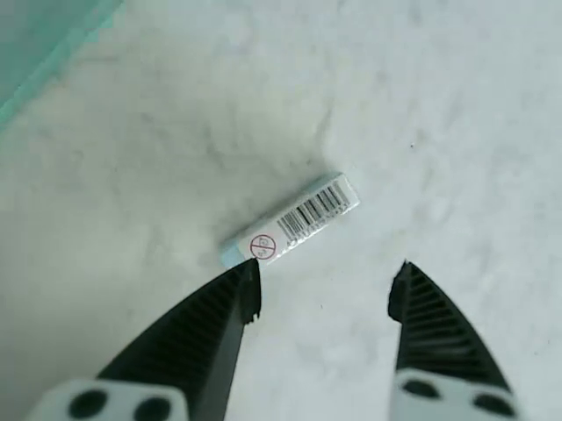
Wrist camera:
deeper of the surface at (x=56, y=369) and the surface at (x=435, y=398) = the surface at (x=56, y=369)
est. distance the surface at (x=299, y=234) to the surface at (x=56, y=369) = 13 cm
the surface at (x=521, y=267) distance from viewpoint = 20 cm
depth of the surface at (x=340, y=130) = 20 cm
